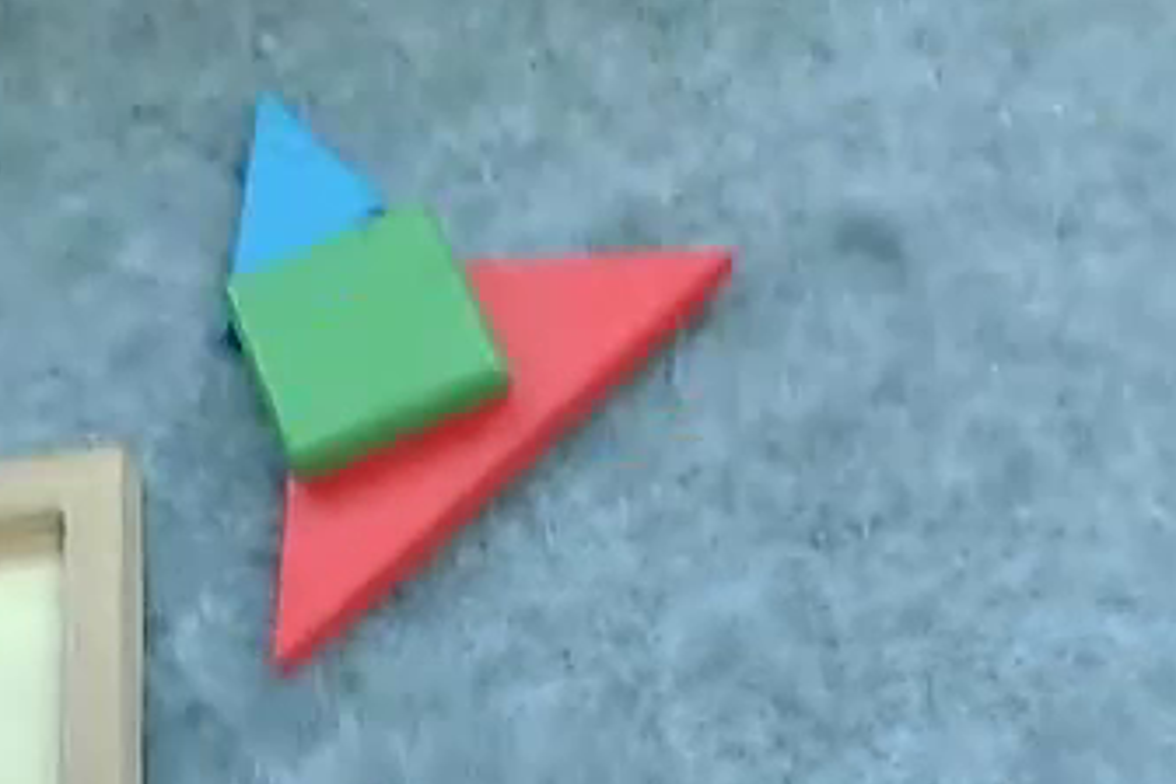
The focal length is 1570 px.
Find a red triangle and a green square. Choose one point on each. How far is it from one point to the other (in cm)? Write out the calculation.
Red triangle: pixel (582, 323), depth ≈ 23.8 cm
Green square: pixel (365, 334), depth ≈ 23.4 cm
Gap across the image ≈ 3.3 cm
Depth gap = 23.8 - 23.4 = 0.4 cm
Total distance = √(gap across the image² + depth gap²) = √(3.3² + 0.4²) = 3.3 cm
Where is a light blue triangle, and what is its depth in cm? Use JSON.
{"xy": [302, 194], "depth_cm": 25.7}
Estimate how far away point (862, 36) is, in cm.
26.0
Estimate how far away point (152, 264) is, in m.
0.268
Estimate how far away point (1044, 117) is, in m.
0.249
